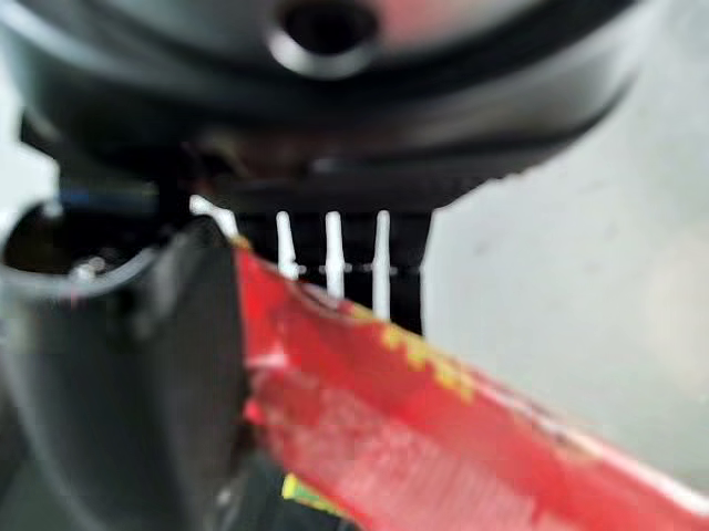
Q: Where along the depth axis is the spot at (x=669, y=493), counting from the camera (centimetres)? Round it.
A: 8 centimetres.
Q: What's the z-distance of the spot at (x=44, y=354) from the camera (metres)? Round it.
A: 0.05 metres.
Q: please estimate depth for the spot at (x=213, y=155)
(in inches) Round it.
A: 2 inches.
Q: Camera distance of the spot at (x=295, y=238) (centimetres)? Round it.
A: 10 centimetres.
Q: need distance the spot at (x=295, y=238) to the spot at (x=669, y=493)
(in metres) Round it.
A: 0.12 metres.
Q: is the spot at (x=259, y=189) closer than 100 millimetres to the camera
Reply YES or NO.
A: YES.
